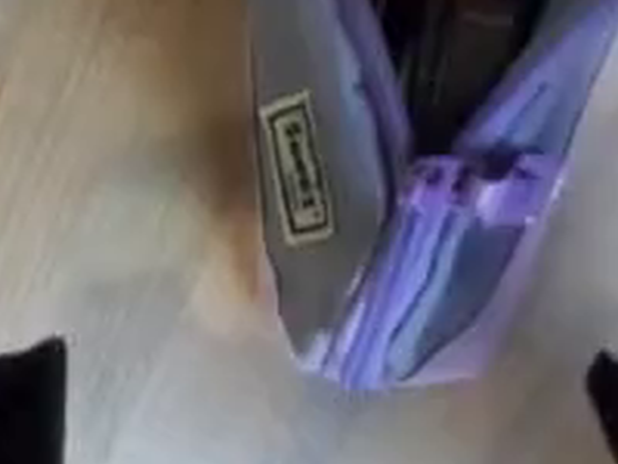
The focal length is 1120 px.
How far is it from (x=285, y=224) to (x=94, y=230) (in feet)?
0.250

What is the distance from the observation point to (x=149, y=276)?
371mm

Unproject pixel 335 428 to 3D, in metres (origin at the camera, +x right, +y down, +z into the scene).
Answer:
(0.008, 0.064, 0.370)

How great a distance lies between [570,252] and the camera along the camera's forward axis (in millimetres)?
370

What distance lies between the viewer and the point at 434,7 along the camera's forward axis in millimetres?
334

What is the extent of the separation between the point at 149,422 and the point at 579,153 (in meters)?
0.157

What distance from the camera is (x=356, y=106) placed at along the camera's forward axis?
0.297 metres

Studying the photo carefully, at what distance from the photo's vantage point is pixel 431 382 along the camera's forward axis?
13.74 inches

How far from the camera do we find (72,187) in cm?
37.2

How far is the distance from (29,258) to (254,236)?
0.249 ft

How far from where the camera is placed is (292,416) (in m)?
0.371

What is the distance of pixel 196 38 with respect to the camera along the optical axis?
37.2cm

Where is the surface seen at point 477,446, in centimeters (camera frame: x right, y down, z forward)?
(5.2, 6.8, 37.0)

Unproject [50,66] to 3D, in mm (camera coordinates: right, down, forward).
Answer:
(-85, -56, 372)

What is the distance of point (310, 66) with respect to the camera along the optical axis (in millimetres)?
310

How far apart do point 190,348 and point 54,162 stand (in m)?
0.077

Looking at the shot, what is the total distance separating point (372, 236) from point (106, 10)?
5.23 inches

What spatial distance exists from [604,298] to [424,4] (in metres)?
0.107
